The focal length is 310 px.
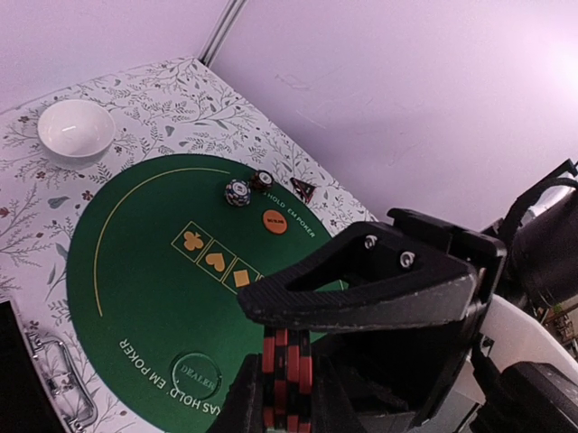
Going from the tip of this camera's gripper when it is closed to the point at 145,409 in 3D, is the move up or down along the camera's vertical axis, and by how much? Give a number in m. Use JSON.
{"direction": "down", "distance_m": 0.167}

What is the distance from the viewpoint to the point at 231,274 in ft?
1.446

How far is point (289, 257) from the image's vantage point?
1.720 ft

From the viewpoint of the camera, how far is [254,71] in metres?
0.764

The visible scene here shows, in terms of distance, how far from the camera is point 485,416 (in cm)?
8.0

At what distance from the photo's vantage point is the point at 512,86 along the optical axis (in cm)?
52.1

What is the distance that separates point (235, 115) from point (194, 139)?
0.158 m

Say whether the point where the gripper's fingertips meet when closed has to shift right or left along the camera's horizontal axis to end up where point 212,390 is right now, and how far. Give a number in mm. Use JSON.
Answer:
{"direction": "left", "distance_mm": 90}

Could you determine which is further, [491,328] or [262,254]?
[262,254]

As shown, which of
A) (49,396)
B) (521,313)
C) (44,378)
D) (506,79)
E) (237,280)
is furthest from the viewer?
(506,79)

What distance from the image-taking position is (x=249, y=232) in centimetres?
50.5

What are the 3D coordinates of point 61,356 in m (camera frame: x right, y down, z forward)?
(-0.244, 0.157, 0.248)

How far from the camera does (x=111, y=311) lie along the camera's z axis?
312 mm

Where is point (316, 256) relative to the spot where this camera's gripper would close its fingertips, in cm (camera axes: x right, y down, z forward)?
(1.1, -3.5, 2.2)

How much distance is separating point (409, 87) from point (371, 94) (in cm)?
9.3

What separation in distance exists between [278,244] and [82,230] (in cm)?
31.5

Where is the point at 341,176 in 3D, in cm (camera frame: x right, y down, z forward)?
(15.0, -9.8, 82.3)

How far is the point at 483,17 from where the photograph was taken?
0.474 meters

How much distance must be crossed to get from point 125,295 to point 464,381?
35.7 centimetres

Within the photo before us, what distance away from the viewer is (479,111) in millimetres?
587

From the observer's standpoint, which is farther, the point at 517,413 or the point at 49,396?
the point at 49,396

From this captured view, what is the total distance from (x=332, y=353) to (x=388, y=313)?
64mm

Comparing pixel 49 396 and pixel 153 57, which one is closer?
pixel 49 396

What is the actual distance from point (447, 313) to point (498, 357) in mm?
46

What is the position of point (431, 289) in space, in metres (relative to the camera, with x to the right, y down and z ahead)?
(0.046, 0.024, 0.089)

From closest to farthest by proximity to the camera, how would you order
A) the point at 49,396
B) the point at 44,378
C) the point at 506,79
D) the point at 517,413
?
the point at 517,413 → the point at 49,396 → the point at 44,378 → the point at 506,79

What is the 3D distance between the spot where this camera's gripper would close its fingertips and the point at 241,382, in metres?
0.025
